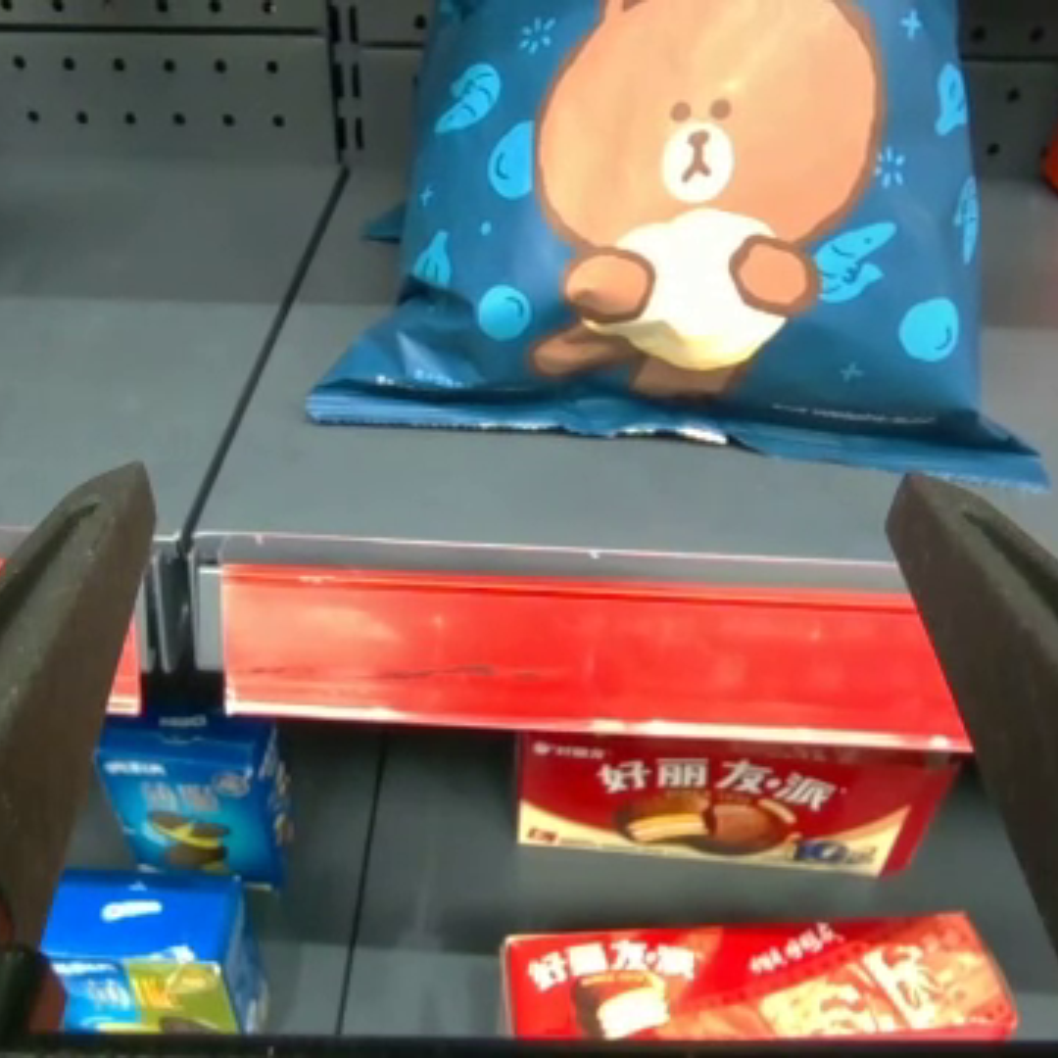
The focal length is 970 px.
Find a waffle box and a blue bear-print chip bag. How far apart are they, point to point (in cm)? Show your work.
Waffle box: at (747, 803), depth ~ 59.6 cm
Blue bear-print chip bag: at (689, 263), depth ~ 25.5 cm
Gap in the image plane ~ 27.0 cm
Depth gap = 59.6 - 25.5 = 34.1 cm
Total distance = sqrt(gap in the image plane**2 + depth gap**2) = sqrt(27.0**2 + 34.1**2) = 43.5 cm
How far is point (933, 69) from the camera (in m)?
0.25
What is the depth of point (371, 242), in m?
0.40
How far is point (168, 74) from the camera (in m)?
0.46
